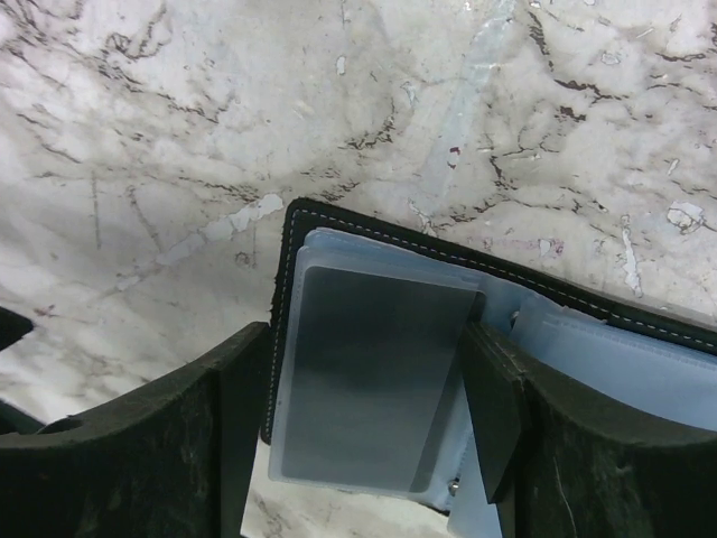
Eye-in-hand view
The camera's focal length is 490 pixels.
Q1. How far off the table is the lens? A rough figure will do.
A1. 135 millimeters

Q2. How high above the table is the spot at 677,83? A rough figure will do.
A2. 0 millimeters

